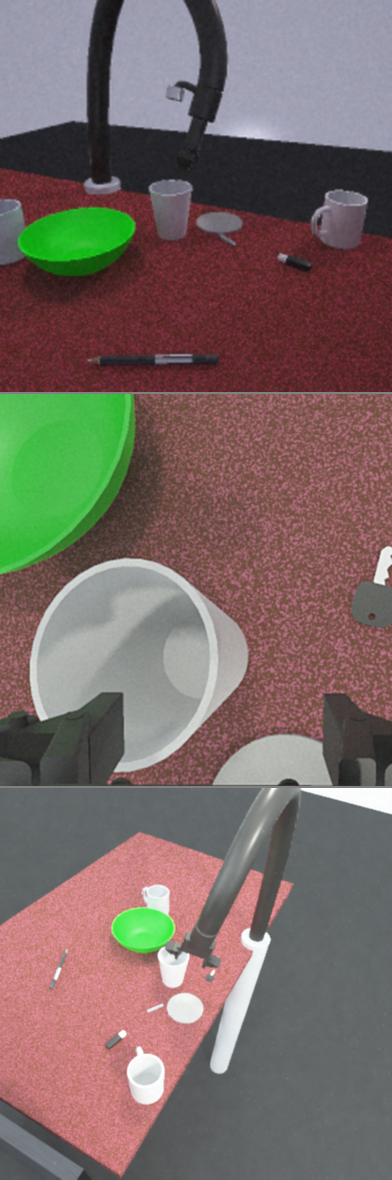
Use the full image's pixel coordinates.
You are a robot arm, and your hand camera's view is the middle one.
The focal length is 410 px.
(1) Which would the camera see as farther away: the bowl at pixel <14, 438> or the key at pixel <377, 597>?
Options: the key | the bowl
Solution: the bowl
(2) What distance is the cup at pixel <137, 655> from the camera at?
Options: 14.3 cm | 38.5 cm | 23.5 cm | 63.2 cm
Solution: 23.5 cm
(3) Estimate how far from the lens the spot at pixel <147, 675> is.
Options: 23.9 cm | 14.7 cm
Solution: 23.9 cm
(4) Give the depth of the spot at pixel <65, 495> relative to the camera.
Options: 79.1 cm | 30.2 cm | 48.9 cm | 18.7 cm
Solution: 30.2 cm
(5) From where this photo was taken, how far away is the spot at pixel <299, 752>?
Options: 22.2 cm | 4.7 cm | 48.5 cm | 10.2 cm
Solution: 22.2 cm
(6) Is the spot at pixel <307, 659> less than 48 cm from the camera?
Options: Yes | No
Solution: Yes
